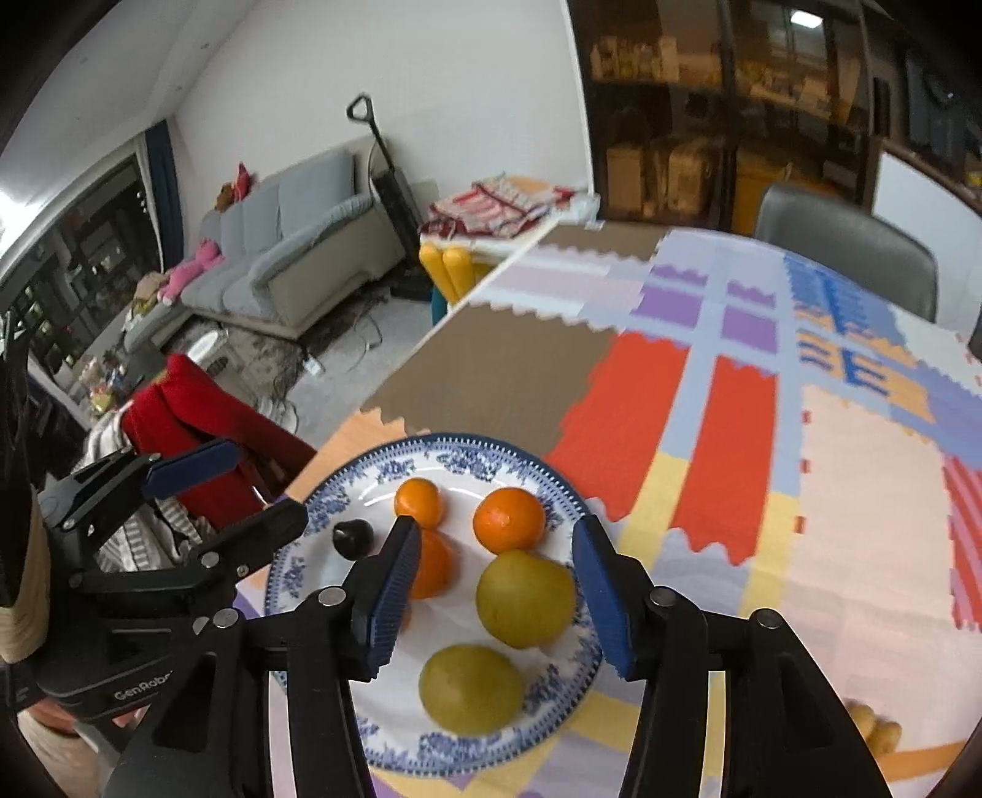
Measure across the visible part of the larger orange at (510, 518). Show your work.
Actual size ≈ 3.9 cm
Edge pixels: (472, 525), (544, 513)
Apparent size = √((544 - 472)² + (525 - 513)²) = 73 px
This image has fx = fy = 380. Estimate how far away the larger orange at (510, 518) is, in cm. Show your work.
Depth = focal length × actual size / apparent size = 380 × 3.9 / 73 = 20.3 cm
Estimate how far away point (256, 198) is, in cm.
199.8
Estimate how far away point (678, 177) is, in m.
0.892
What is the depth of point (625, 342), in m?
0.316
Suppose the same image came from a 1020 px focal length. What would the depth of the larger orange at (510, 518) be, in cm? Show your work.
Depth = focal length × actual size / apparent size = 1020 × 3.9 / 73 = 54.5 cm
